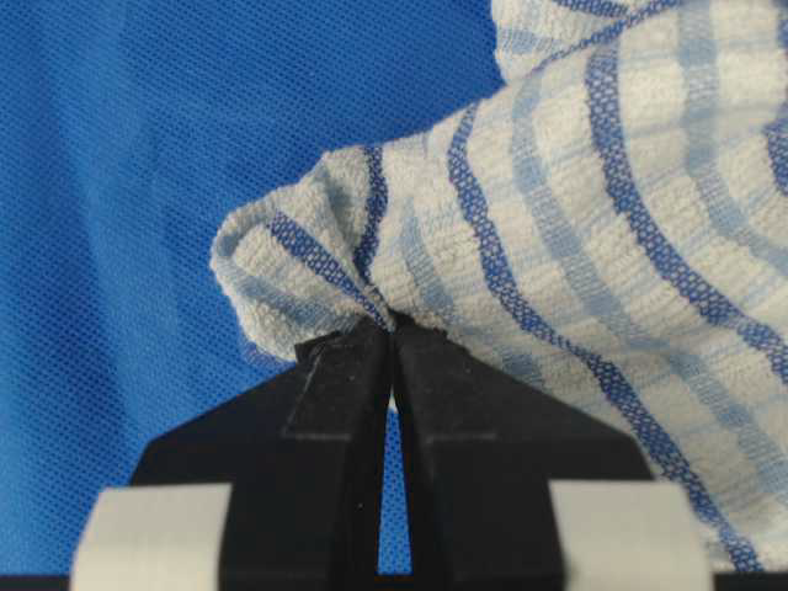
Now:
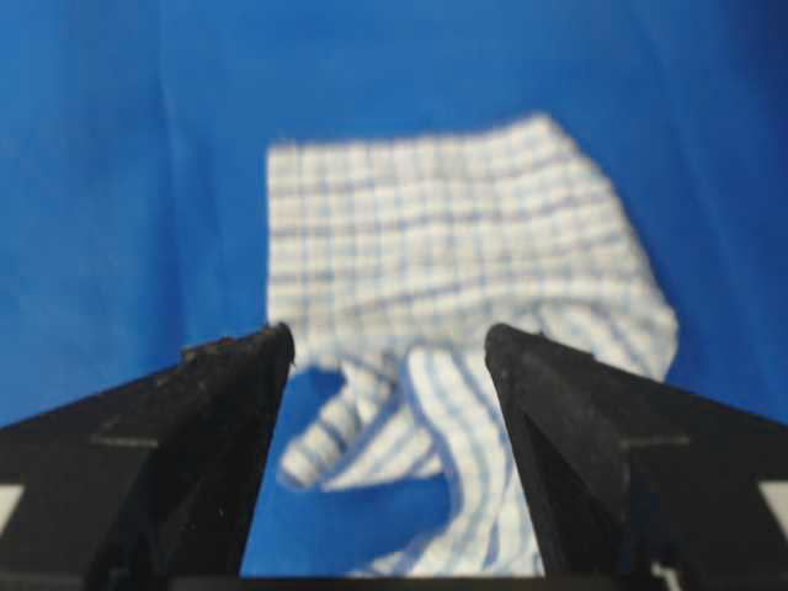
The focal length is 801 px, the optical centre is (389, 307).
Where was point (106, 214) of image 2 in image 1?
out of view
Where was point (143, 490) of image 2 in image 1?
on the gripper
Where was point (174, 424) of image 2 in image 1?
on the gripper
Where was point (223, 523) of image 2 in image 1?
on the gripper
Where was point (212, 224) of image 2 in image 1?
out of view
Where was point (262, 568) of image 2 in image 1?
out of view
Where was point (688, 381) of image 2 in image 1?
out of view
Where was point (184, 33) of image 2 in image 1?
out of view
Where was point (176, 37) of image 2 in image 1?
out of view
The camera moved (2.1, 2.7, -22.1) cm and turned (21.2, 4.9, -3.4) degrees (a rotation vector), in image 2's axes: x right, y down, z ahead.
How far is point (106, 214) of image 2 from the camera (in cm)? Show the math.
In image 1: out of view, so can't triangulate
Estimated depth ≈ 39.6 cm
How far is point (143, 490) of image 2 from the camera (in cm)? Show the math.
In image 1: it moves with the camera, so can't triangulate
Estimated depth ≈ 8.3 cm
